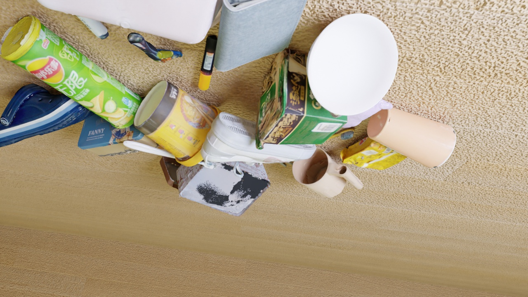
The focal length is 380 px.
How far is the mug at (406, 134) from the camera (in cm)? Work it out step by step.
Edges: (368, 122), (452, 151)
Actual size ~ 14.7 cm
Apparent size = sqrt((452 - 368)**2 + (151 - 122)**2) = 89 px
Distance = focal length * actual size / apparent size = 380 * 14.7 / 89 = 62.8 cm
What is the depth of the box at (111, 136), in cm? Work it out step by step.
Edges: (83, 126), (158, 146)
Actual size ~ 15.1 cm
Apparent size = sqrt((158 - 83)**2 + (146 - 126)**2) = 78 px
Distance = focal length * actual size / apparent size = 380 * 15.1 / 78 = 73.6 cm
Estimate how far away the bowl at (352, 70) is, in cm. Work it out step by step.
Edges: (352, 13), (352, 115)
Actual size ~ 12.7 cm
Apparent size = 115 - 13 = 102 px
Distance = focal length * actual size / apparent size = 380 * 12.7 / 102 = 47.3 cm
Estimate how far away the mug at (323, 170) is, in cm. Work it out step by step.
Edges: (293, 162), (362, 187)
Actual size ~ 15.6 cm
Apparent size = sqrt((362 - 293)**2 + (187 - 162)**2) = 73 px
Distance = focal length * actual size / apparent size = 380 * 15.6 / 73 = 81.2 cm
